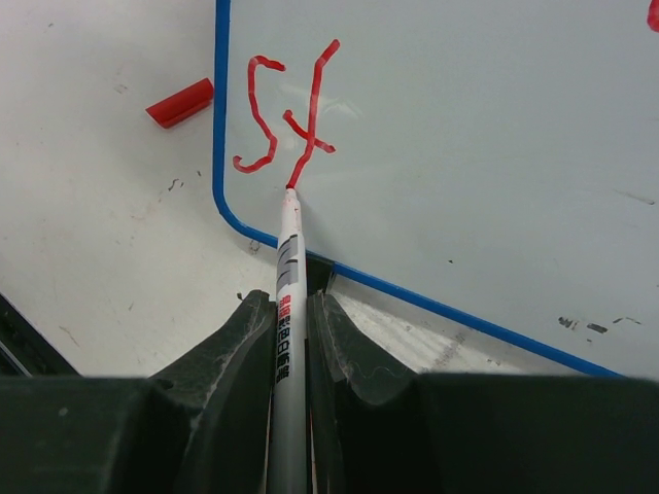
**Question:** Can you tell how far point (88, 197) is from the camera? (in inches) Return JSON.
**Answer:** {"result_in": 10.1}

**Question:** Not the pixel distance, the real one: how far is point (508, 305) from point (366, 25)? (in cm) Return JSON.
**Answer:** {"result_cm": 11.7}

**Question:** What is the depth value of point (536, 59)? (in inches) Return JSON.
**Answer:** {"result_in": 5.3}

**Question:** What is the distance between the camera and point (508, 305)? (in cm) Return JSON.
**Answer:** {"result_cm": 18.0}

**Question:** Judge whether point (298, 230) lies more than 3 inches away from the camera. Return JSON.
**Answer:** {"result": true}

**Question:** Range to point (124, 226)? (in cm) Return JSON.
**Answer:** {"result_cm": 24.7}

